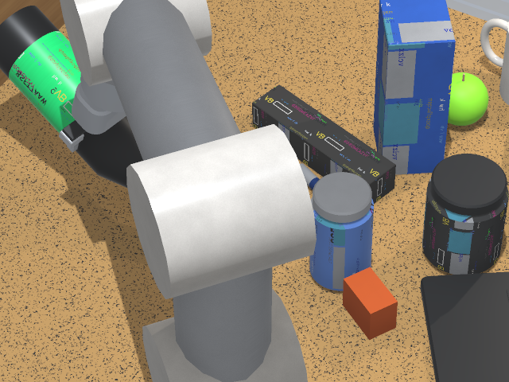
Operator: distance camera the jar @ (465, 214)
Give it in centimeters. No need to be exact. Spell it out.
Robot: One hundred fifty-one centimetres.
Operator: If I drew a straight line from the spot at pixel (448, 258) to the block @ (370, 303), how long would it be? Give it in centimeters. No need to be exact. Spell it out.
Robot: Eleven centimetres.
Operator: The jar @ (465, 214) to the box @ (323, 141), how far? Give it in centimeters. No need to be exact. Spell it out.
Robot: Twenty-two centimetres.
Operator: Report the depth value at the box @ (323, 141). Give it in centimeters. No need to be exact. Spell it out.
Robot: One hundred sixty-seven centimetres.
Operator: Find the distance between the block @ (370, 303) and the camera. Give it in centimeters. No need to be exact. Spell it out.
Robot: One hundred fifty centimetres.
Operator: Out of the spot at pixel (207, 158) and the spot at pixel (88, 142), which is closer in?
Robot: The spot at pixel (207, 158).
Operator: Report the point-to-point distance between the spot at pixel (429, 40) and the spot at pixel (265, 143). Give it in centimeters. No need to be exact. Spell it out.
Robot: Forty-six centimetres.
